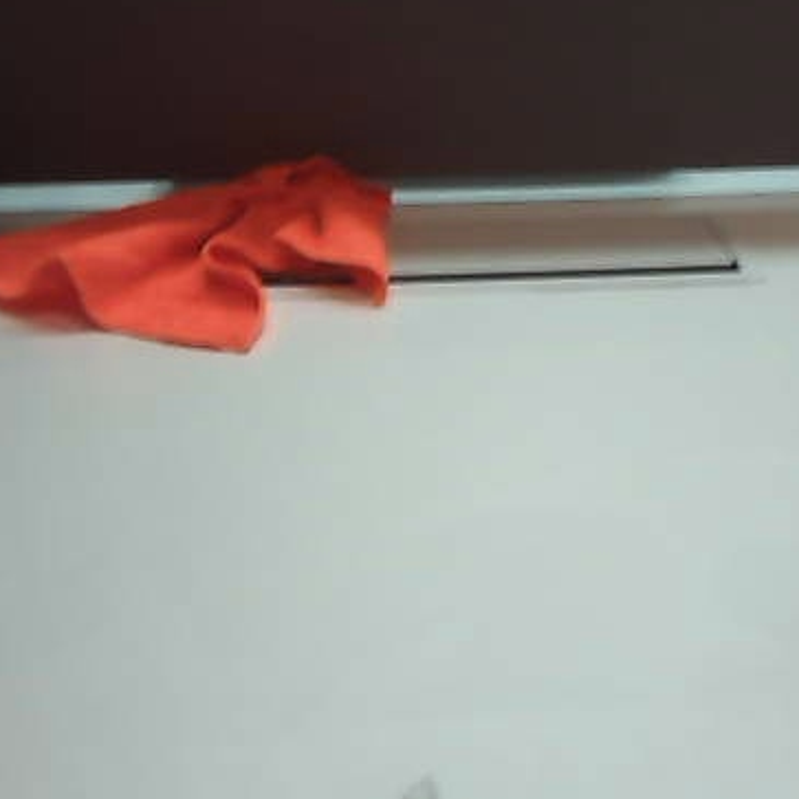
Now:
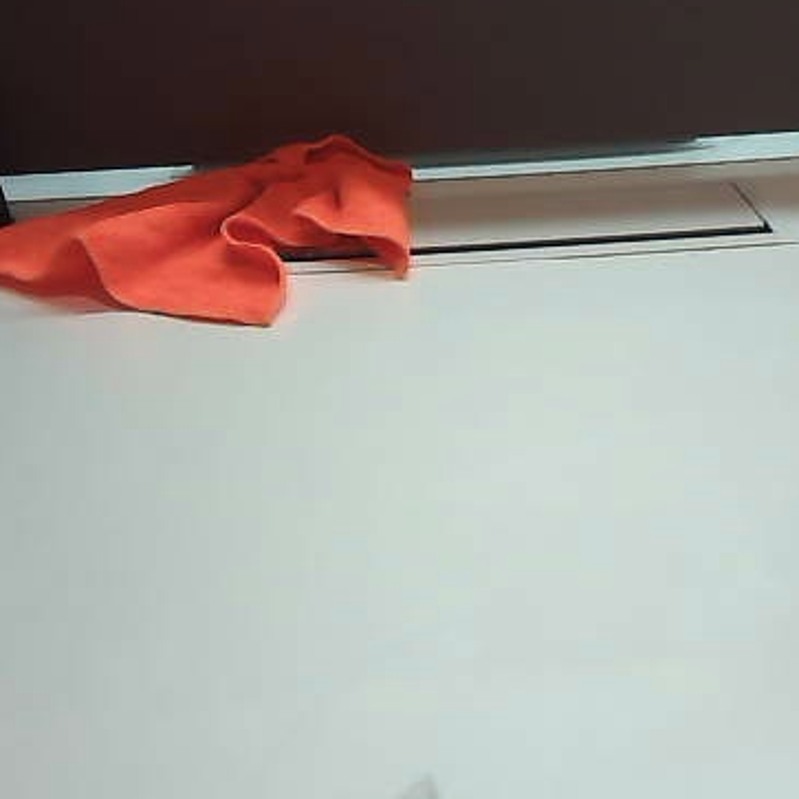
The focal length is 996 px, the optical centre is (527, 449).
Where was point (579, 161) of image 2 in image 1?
[556, 190]
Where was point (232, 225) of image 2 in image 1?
[213, 247]
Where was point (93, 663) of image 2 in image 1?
[73, 692]
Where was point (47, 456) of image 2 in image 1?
[27, 479]
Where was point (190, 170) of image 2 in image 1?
[171, 188]
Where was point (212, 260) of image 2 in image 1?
[192, 283]
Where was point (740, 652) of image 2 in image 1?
[698, 694]
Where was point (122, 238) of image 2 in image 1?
[102, 257]
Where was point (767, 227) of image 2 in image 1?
[734, 265]
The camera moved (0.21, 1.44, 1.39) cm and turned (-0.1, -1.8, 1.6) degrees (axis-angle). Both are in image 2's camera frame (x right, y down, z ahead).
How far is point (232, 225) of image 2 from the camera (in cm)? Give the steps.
In image 1: (213, 247)
Lens distortion: small
Without the rotation = (213, 247) rotated by (0.1, 1.8, -1.6) degrees = (242, 255)
Parallax in y = 255 - 225 = 30 px
Pixels from centre = 255 - 449 = -194 px
Depth = (focal length × move down - pixels from centre × move ahead) / parallax = (996 × 1.44 - (-194) × 1.39) / 30 = (1434.24 - (-269.66)) / 30 = 1703.9 / 30 = 56.8 cm
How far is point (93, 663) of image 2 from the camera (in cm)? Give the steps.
In image 1: (73, 692)
Lens distortion: small
Without the rotation = (73, 692) rotated by (0.1, 1.8, -1.6) degrees = (117, 699)
Parallax in y = 699 - 663 = 36 px
Pixels from centre = 699 - 449 = 250 px
Depth = (focal length × move down - pixels from centre × move ahead) / parallax = (996 × 1.44 - 250 × 1.39) / 36 = (1434.24 - 347.5) / 36 = 1086.74 / 36 = 30.2 cm
